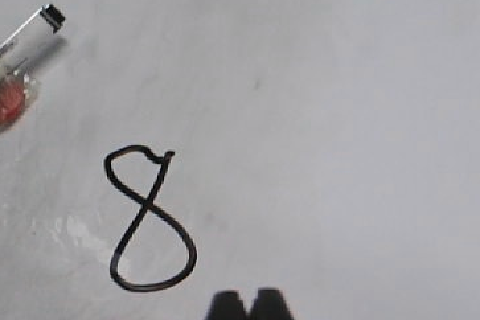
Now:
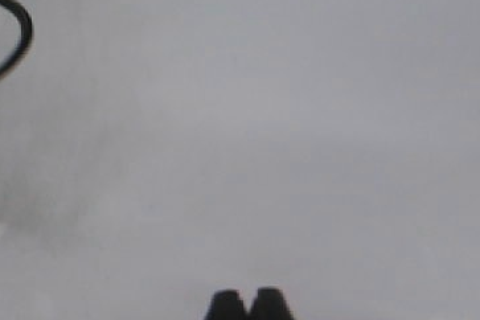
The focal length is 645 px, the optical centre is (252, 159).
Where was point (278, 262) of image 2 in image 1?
out of view
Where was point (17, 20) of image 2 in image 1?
[188, 253]
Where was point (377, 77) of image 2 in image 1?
out of view
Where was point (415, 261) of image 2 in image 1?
out of view
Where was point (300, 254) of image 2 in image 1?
out of view
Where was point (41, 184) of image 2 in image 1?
out of view
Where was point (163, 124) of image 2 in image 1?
out of view
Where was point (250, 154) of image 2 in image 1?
out of view
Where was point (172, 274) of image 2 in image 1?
out of view
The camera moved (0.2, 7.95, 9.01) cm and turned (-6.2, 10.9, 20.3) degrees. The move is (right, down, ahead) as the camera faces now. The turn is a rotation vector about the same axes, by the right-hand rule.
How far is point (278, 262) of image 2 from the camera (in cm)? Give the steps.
Match in image 1: out of view, so can't triangulate
Depth by eye ≈ 19.0 cm
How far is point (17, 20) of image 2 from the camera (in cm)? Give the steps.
Match in image 1: (188, 253)
Lens distortion: small
With the camera's turn undone = (188, 253) rotated by (6.2, -10.9, -20.3) degrees = (90, 224)
Parallax in y = 224 − 20 = 204 px
Pixels from centre = 224 − 159 = 65 px
Depth = (focal length × move down − pixels from centre × move ahead) ÷ parallax = (645 × 7.95 − 65 × 9.01) ÷ 204 = (5127.75 − 585.65) ÷ 204 = 4542.1 ÷ 204 = 22.3 cm
